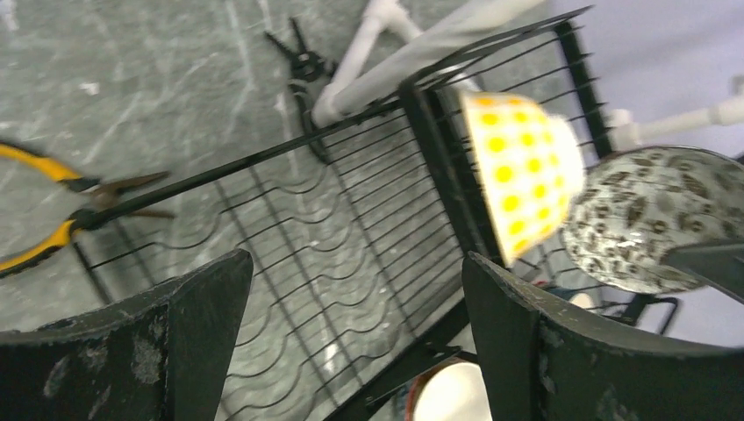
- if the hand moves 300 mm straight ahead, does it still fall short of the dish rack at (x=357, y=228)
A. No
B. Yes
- A. No
